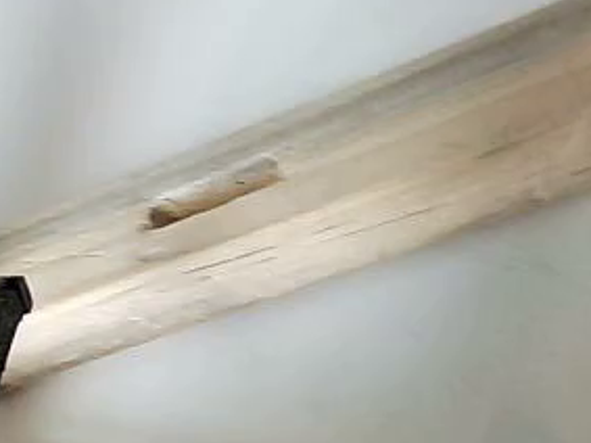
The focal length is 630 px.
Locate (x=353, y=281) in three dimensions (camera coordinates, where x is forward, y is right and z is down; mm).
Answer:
(142, 13, 14)

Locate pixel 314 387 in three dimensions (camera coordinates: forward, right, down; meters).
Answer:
(0.130, 0.004, 0.035)

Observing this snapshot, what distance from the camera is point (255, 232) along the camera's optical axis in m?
0.12

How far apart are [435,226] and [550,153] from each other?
0.083 feet

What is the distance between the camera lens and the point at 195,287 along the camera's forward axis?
0.13 metres

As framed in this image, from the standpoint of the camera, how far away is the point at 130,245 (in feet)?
0.44

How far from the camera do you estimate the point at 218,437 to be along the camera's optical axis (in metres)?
0.13

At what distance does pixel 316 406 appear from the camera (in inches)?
5.01

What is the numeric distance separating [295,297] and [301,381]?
2.1cm

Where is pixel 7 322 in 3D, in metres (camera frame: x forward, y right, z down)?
(0.093, -0.042, 0.015)

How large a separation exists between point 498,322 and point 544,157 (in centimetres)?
3.3

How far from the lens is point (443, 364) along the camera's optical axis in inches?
4.84

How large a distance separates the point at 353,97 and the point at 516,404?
67 millimetres

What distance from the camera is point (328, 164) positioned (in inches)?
4.88

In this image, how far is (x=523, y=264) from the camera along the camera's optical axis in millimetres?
130

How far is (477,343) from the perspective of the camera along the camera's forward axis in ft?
0.40

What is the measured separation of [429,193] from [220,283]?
4.7 cm

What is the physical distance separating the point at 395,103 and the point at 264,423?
0.07 metres
